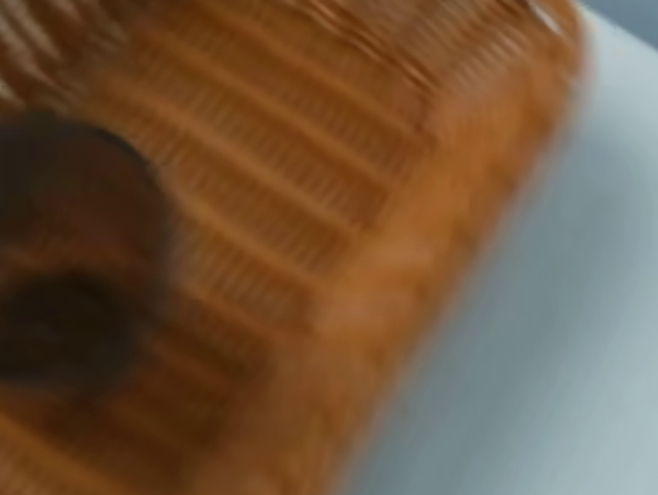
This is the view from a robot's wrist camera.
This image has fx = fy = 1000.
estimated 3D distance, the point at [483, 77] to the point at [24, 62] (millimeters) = 166
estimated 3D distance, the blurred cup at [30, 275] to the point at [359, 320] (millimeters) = 110
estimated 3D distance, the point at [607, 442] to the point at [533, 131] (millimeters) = 125
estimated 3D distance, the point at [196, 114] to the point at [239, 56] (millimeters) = 31
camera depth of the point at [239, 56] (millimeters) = 391
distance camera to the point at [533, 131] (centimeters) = 33.5
